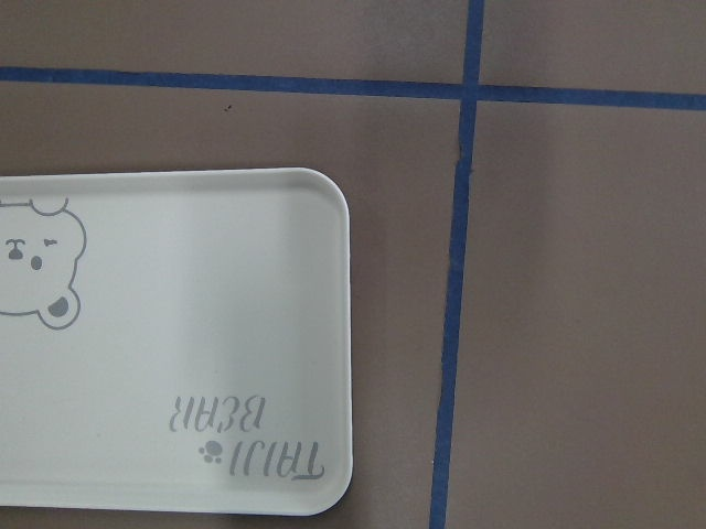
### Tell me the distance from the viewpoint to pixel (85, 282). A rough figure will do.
The camera is 35 cm from pixel (85, 282).

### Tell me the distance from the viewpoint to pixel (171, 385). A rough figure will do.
The camera is 34 cm from pixel (171, 385).

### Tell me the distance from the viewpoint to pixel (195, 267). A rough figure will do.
The camera is 34 cm from pixel (195, 267).

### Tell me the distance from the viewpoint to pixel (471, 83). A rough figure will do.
The camera is 33 cm from pixel (471, 83).

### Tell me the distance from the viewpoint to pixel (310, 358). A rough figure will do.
The camera is 34 cm from pixel (310, 358).

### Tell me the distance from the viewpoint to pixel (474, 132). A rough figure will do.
The camera is 33 cm from pixel (474, 132).

